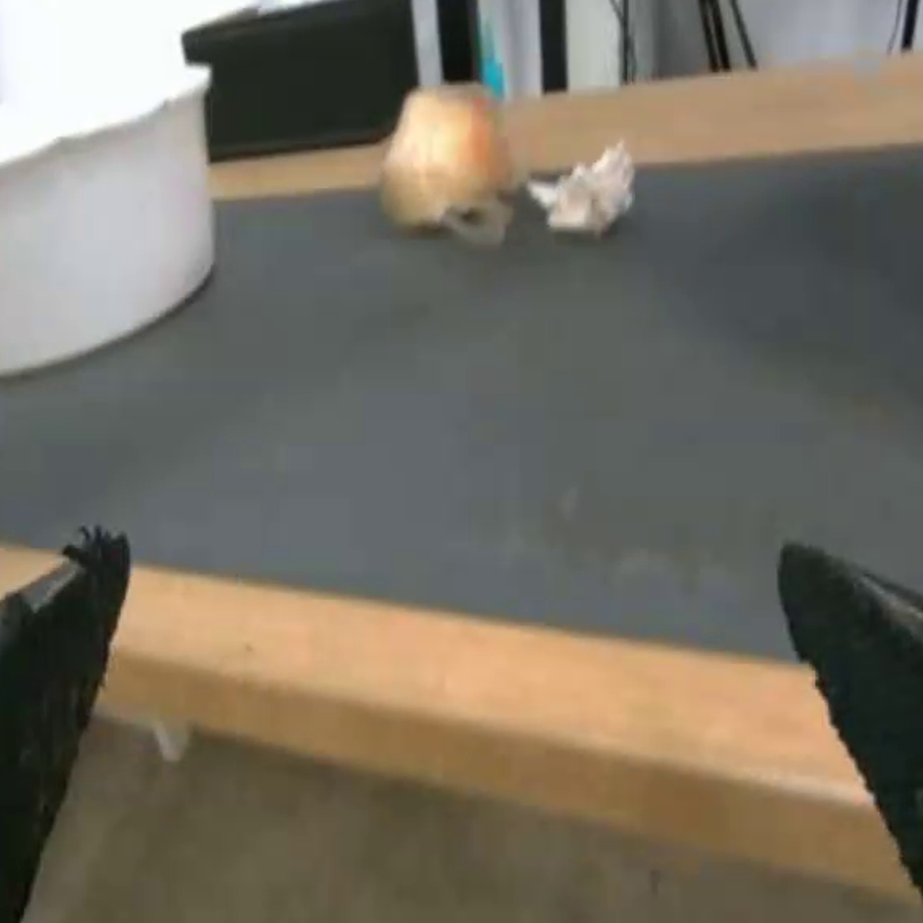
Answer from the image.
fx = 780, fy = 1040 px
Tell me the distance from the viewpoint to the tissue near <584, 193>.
The camera is 17.4 inches from the tissue near <584, 193>.
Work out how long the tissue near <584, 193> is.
Probably 2.0 inches.
